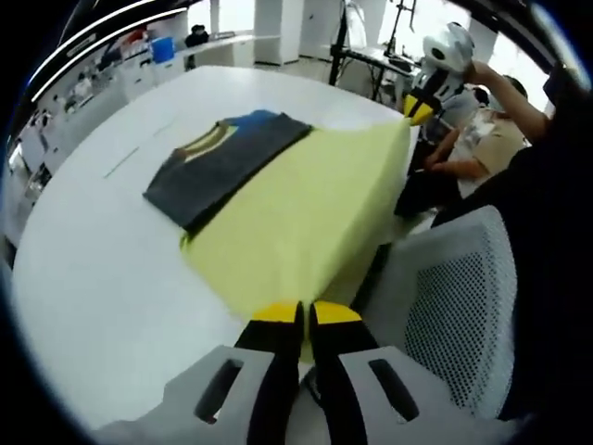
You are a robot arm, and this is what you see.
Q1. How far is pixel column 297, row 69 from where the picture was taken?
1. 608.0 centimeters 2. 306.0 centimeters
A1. 2. 306.0 centimeters

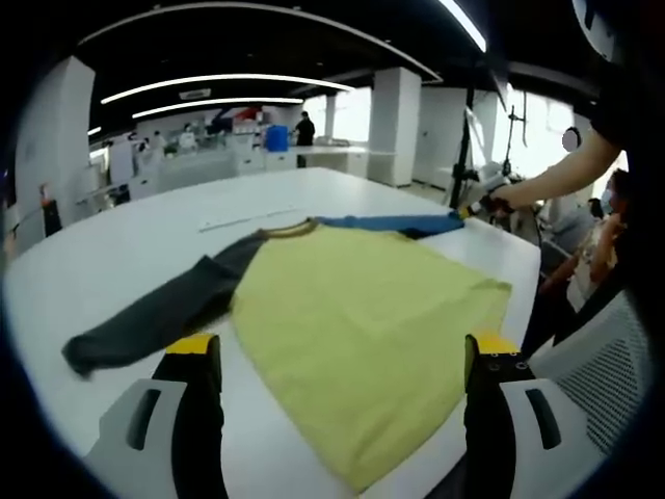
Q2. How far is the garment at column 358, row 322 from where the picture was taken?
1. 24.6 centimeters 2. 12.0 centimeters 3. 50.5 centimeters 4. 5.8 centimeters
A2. 1. 24.6 centimeters

